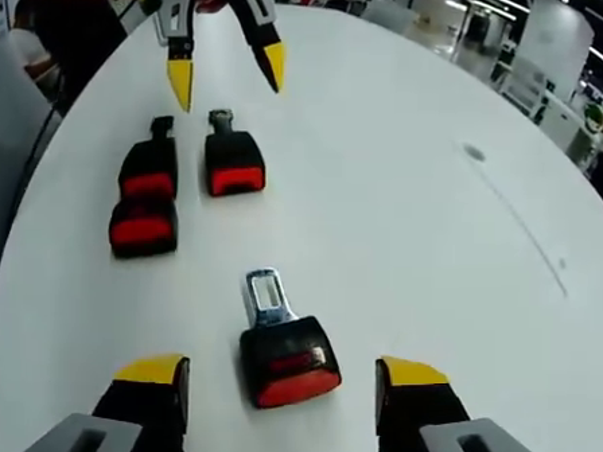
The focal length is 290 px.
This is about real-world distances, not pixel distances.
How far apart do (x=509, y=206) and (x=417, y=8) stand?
18.503 ft

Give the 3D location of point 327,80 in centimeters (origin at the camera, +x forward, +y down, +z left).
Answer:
(46.7, -26.2, -5.2)

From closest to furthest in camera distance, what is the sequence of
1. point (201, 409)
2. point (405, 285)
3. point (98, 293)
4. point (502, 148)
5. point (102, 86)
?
point (201, 409), point (98, 293), point (405, 285), point (102, 86), point (502, 148)

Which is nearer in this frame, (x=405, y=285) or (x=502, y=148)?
(x=405, y=285)

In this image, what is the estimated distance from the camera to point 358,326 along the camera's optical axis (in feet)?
0.622

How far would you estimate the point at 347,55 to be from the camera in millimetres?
608

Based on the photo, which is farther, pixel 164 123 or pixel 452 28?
pixel 452 28

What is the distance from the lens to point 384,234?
247 mm

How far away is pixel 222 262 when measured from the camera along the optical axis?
0.204m

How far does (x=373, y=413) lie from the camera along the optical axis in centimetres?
15.0

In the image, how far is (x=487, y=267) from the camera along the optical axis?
0.244 metres

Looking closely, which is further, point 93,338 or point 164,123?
point 164,123

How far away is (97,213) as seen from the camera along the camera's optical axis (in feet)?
0.696

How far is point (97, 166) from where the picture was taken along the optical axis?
0.250m

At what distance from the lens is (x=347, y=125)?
0.363 m

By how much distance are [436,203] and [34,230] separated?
1.368 ft

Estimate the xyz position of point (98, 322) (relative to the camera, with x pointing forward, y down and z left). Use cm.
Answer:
(15.5, 6.9, 13.9)

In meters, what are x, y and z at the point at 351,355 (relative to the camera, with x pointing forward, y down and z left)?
(0.175, 0.086, -0.035)

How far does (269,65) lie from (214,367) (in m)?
0.247

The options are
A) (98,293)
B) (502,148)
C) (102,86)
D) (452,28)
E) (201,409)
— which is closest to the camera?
(201,409)

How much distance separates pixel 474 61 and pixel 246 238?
5559mm

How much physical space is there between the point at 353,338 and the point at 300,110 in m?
0.302
